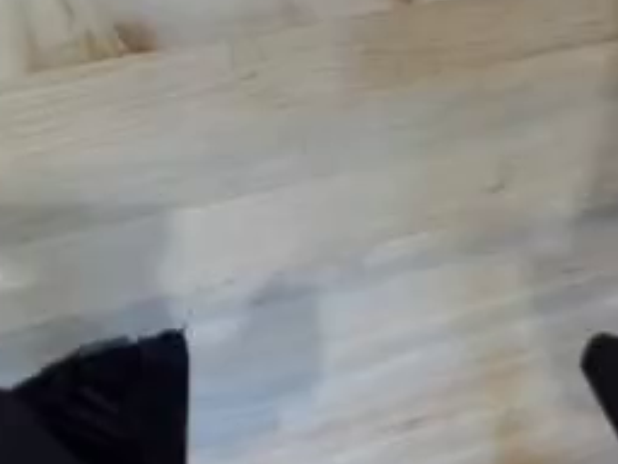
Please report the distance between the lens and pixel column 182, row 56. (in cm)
51
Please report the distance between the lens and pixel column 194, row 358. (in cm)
50
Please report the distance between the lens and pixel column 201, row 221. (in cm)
51
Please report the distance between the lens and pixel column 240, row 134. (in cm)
52
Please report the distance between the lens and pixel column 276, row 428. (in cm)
52
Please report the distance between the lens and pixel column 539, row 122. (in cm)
59
